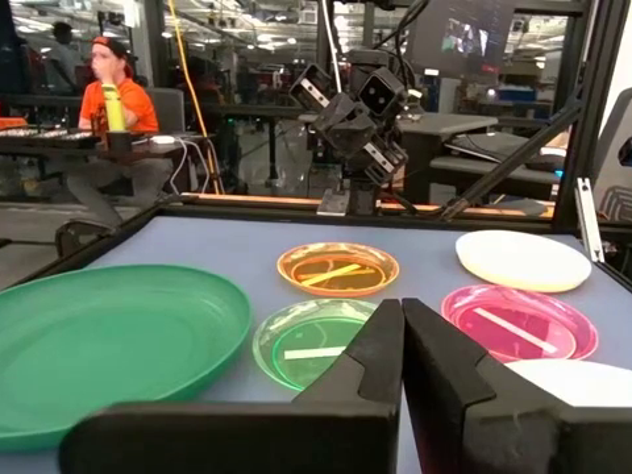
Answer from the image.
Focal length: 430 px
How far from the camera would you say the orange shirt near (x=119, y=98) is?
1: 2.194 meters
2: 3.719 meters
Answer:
1
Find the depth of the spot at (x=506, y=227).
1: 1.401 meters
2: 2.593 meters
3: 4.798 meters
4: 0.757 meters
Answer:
4
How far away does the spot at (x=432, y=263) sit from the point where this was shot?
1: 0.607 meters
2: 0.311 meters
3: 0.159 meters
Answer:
1
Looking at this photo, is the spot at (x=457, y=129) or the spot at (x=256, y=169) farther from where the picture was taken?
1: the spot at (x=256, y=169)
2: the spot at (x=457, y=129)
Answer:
1
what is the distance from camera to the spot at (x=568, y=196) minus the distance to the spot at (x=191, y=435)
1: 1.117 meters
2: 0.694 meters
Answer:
2
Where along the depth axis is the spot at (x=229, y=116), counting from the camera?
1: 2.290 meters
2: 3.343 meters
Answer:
2
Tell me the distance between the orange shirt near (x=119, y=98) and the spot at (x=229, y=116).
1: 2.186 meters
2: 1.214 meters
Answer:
2
